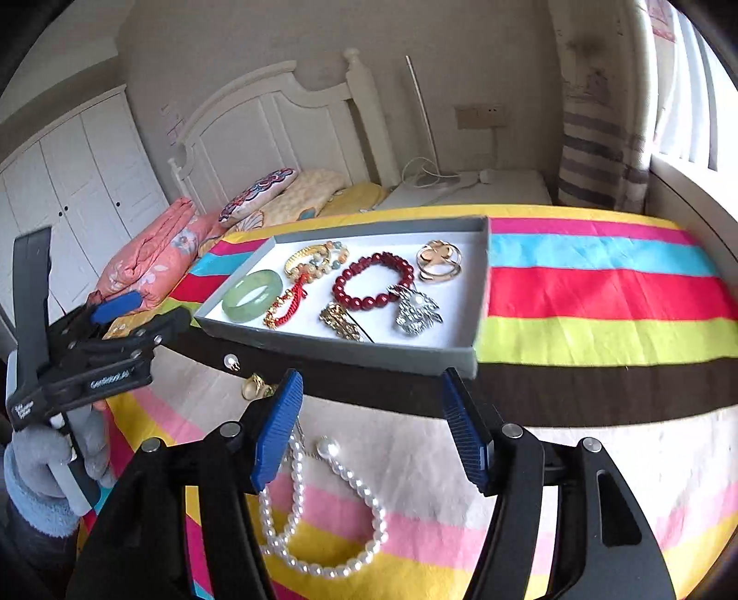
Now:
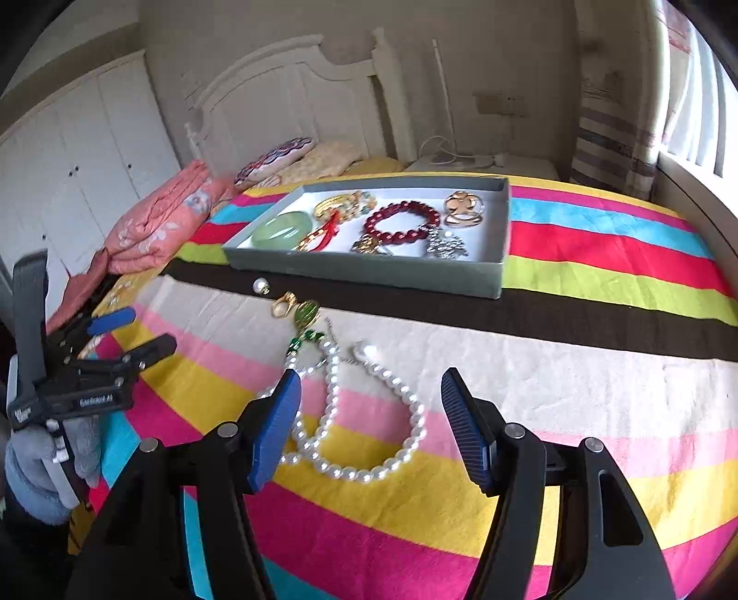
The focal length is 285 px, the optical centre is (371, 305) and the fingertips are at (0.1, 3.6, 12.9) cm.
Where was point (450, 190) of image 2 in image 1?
[425, 236]
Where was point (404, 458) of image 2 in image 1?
[366, 559]
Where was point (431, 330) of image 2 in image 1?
[397, 422]
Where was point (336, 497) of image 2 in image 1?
[306, 587]
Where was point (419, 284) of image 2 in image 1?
[387, 365]
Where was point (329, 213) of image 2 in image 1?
[298, 272]
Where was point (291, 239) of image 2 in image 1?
[261, 305]
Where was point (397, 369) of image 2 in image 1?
[360, 468]
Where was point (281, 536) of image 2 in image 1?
out of view
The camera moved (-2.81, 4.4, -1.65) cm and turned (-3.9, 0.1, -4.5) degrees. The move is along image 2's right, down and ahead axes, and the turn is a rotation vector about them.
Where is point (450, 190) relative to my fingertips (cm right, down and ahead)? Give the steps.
In image 1: (425, 236)
Lens distortion: too large to triangulate
Depth: about 30.3 cm
Right of the camera: about 9.2 cm
Down from the camera: about -13.3 cm
From the fingertips = (right, down, depth) - fingertips = (9.2, -13.3, 30.3) - (0.1, 3.6, 12.9) = (9.1, -16.9, 17.4) cm
Is that point where the fingertips would close? no
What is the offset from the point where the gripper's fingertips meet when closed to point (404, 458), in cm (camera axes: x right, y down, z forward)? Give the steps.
In image 1: (366, 559)
Lens distortion: too large to triangulate
Depth: about 12.3 cm
Right of the camera: about 1.6 cm
Down from the camera: about 7.4 cm
From the fingertips = (right, down, depth) - fingertips = (1.6, 7.4, 12.3) - (0.1, 3.6, 12.9) = (1.5, 3.8, -0.6) cm
Is that point where the fingertips would close? no
